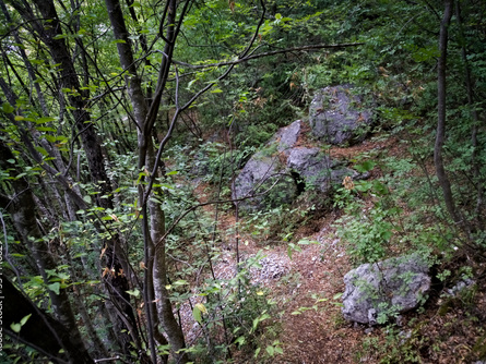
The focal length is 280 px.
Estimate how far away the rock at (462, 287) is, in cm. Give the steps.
Opposite edges: (447, 294), (473, 279)
Actual size ≈ 37.4 cm
Size in pixels = √((473 − 447)² + (294 − 279)²) = 30 px
Distance = focal length × actual size ÷ size in pixels = 280 × 37.4 ÷ 30 = 349.1 cm
